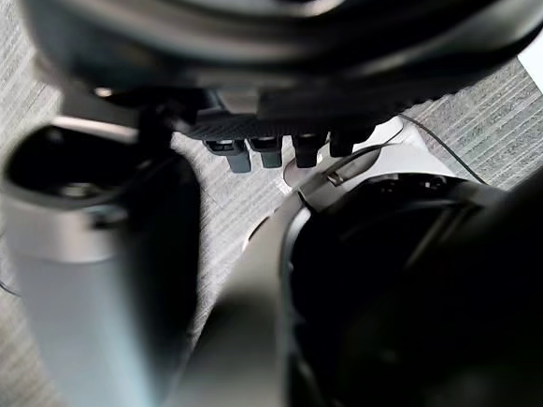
Estimate the real-world distance between the point at column 484, row 142 and the point at column 74, row 319. (Unit: centimetres) A rough figure will do.
Answer: 81
Which is further off, the point at column 495, row 169 or the point at column 268, row 157?
Answer: point at column 495, row 169
please estimate depth for the point at column 74, row 319
(Unit: centimetres) A rough figure will do.
Answer: 5
What is the distance between the camera and the point at column 301, row 147, in centimetres? A rough figure will do.
Answer: 12
Is the point at column 277, row 191 farther from the camera than the point at column 425, row 2, or is it the other way around?
Answer: point at column 277, row 191
Compute the depth of the point at column 484, row 142 in camera coordinates. (Unit: centimetres) A rough figure will do.
Answer: 64
How far apart, point to point, are the point at column 301, row 147 and the point at column 425, row 2, in centimetres? A rough figure will do.
Answer: 8
